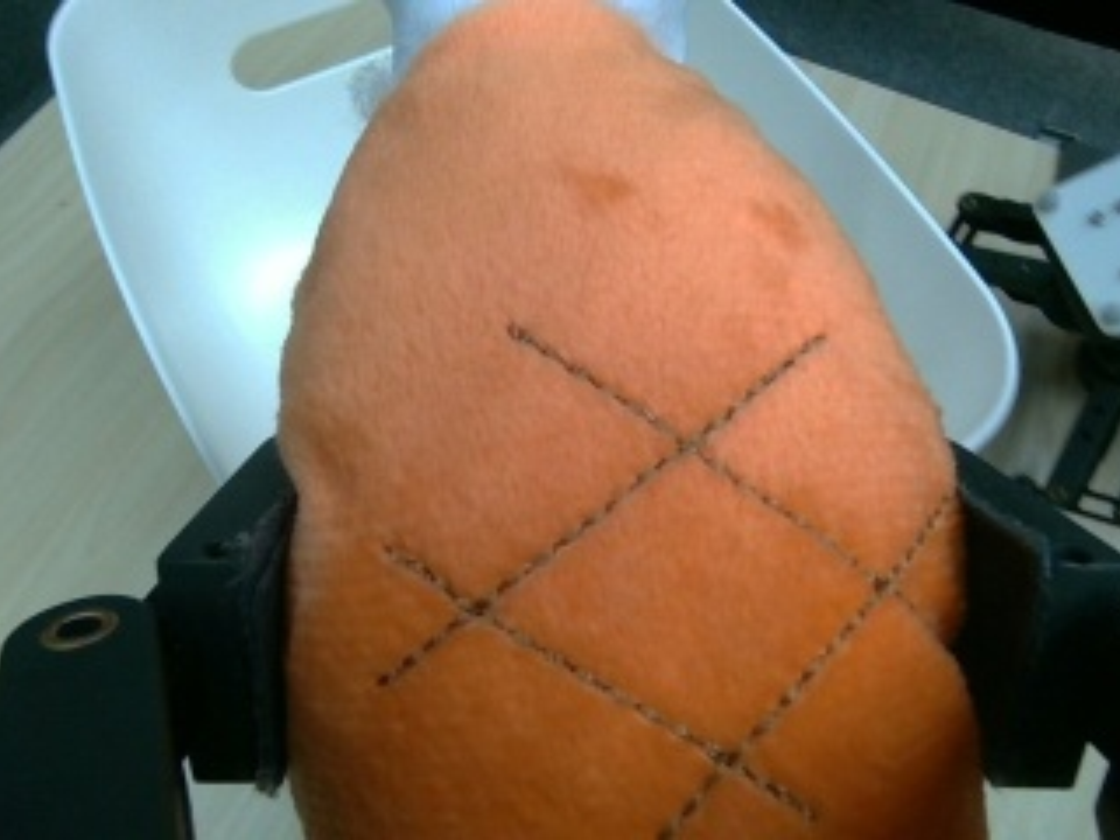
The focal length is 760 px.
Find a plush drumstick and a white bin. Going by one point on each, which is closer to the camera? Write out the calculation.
Plush drumstick: at (617, 474), depth ≈ 6.4 cm
White bin: at (176, 225), depth ≈ 29.0 cm
Depths: 6.4 < 29.0
Closer: plush drumstick
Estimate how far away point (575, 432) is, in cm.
6.5
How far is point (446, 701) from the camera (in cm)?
6.3
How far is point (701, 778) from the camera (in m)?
0.06
